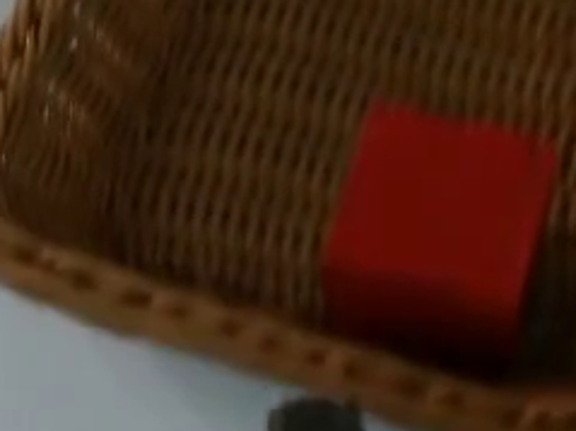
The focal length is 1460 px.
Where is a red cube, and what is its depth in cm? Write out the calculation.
Pixel: (447, 201)
Endpoints: (338, 213), (531, 258)
Span in the image = sqrt((531 - 338)**2 + (258 - 213)**2) = 198 px
Physical span ~ 4.7 cm
Depth = focal length * physical span / span in the image = 1460 * 4.7 / 198 = 34.7 cm
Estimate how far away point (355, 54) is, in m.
0.442
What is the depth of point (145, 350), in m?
0.412
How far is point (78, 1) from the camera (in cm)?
40.4
